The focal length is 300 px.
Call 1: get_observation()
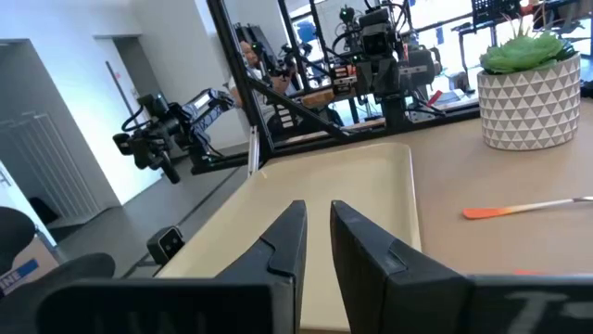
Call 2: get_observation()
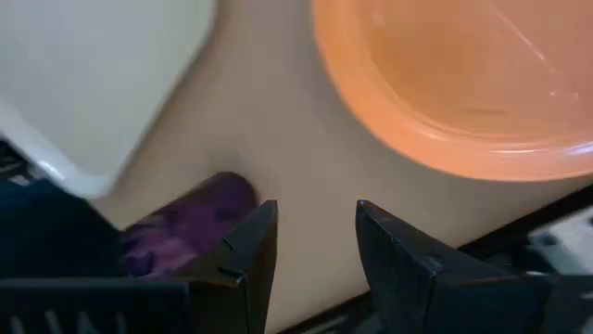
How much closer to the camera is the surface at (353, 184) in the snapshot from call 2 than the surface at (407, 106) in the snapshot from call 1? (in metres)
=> 0.45
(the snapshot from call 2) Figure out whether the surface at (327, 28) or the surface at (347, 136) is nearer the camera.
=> surface at (327, 28)
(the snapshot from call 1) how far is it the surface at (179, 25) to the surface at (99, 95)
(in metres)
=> 1.57
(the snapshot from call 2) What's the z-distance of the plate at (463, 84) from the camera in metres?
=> 0.23
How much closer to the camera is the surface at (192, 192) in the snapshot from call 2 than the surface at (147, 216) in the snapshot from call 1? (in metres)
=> 3.26
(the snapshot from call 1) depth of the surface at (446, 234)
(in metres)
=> 0.38
